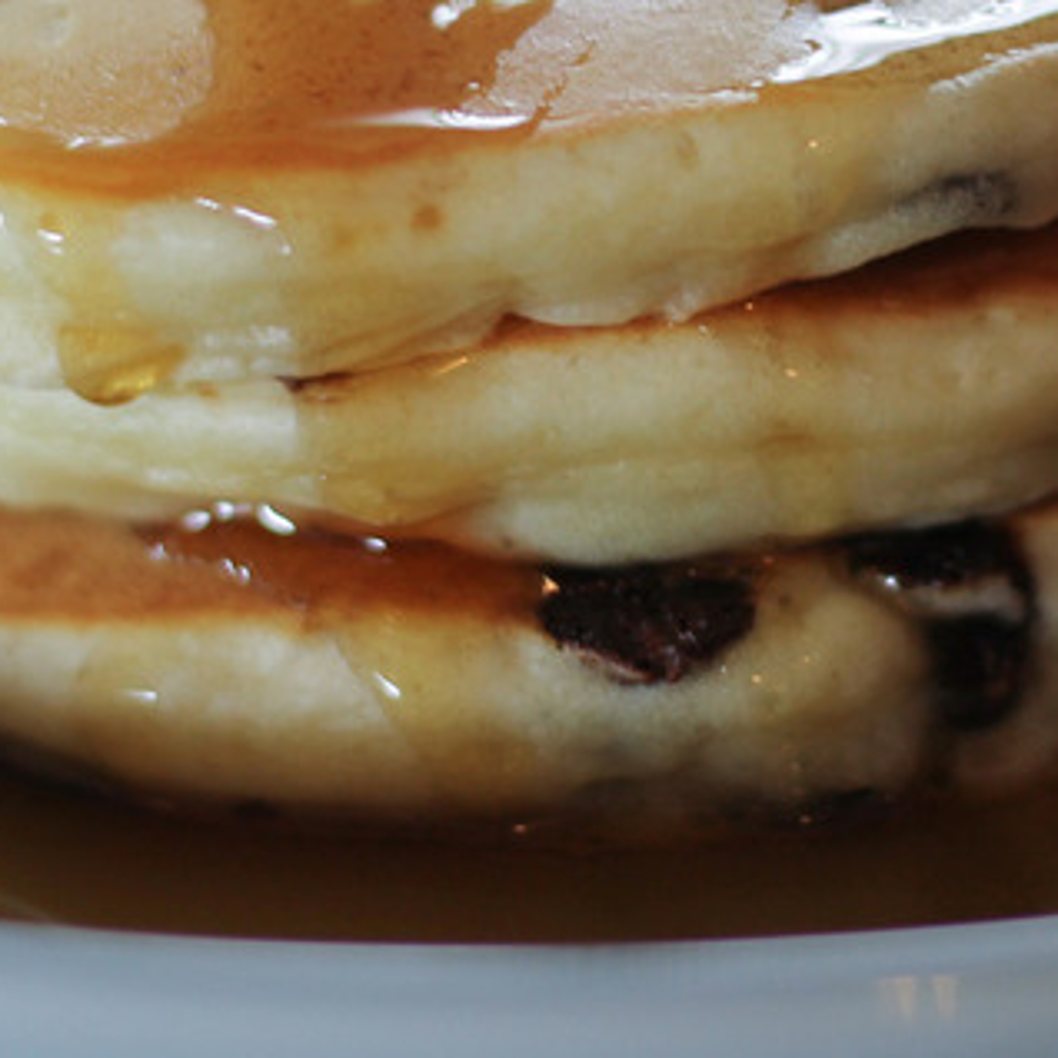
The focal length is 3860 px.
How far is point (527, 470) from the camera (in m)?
0.225
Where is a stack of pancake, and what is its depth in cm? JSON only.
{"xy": [567, 244], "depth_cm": 21.8}
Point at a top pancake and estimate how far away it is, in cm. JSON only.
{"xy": [540, 21], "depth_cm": 22.5}
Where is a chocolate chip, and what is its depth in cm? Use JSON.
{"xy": [647, 617], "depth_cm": 22.8}
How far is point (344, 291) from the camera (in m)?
0.219
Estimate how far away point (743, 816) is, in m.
0.232
